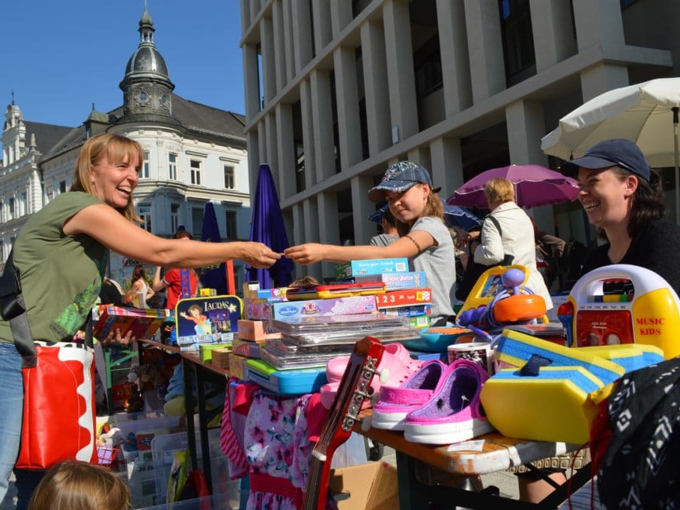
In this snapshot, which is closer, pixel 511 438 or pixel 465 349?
pixel 511 438

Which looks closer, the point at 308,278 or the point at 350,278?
the point at 350,278

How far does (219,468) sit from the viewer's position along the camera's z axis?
3.44 meters

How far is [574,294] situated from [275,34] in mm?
20812

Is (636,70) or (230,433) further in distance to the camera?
(636,70)

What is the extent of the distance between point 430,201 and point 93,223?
1647 mm

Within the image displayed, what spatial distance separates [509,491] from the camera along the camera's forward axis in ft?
10.7

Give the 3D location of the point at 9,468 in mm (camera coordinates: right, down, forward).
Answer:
(-1166, 753, 1950)

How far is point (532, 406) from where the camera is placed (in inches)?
40.9

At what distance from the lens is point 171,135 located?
36.2 m

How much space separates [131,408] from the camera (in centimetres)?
575

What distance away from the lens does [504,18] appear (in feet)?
40.1

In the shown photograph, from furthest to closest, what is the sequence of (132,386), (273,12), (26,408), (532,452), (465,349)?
1. (273,12)
2. (132,386)
3. (26,408)
4. (465,349)
5. (532,452)

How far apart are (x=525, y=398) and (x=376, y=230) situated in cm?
1394

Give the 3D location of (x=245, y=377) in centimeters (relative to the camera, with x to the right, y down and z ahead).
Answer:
(-38, 50, 223)

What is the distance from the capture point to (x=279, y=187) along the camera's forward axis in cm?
2050

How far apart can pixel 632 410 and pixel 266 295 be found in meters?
1.91

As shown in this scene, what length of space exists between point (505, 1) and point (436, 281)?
449 inches

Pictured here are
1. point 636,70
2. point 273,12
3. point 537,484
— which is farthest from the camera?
point 273,12

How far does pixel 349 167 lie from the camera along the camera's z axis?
51.5 ft

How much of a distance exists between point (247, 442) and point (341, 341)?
0.57 meters

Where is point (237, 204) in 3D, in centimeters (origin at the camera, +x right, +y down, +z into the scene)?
(-758, -375, 4064)

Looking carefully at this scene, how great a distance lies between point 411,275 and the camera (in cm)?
248
